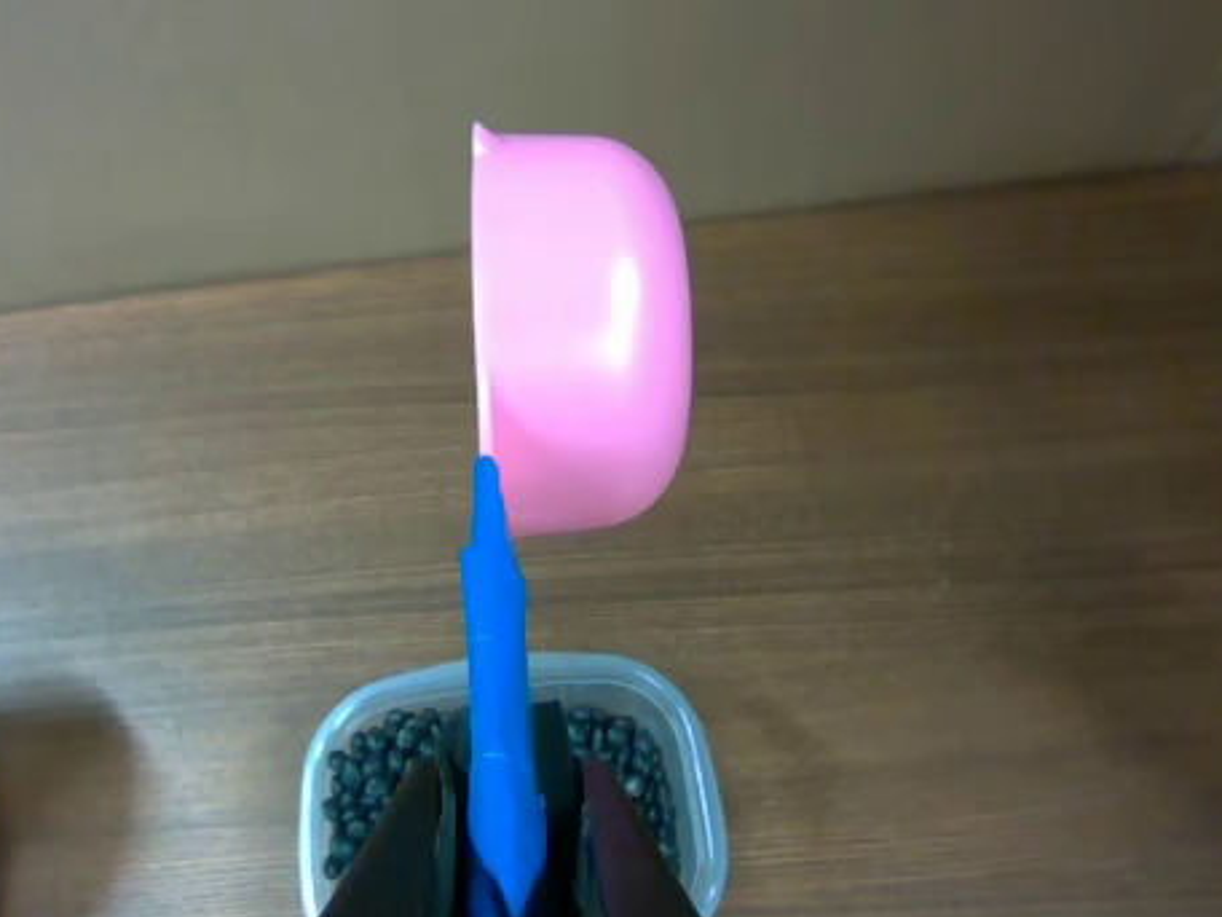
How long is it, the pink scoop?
Approx. 6.4 centimeters
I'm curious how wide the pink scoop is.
Approx. 3.4 centimeters
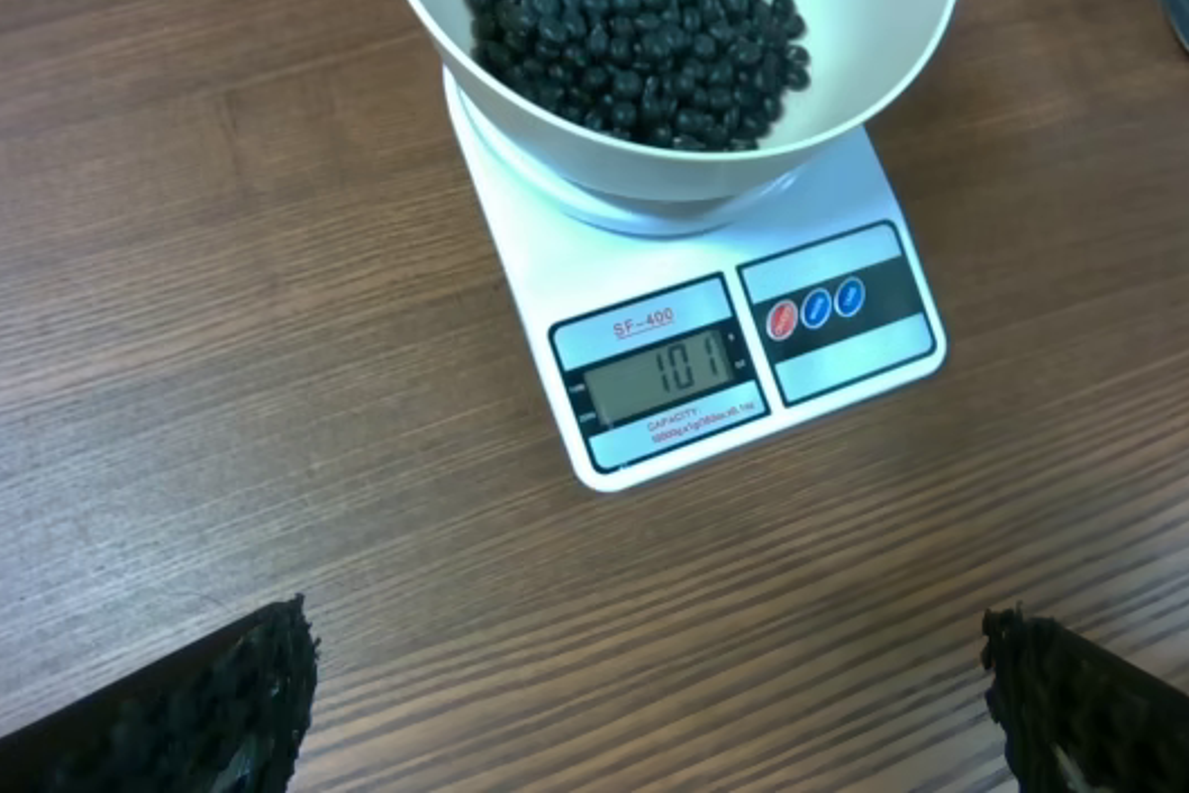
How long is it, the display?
Approx. 5.0 centimeters
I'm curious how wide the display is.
Approx. 2.1 centimeters
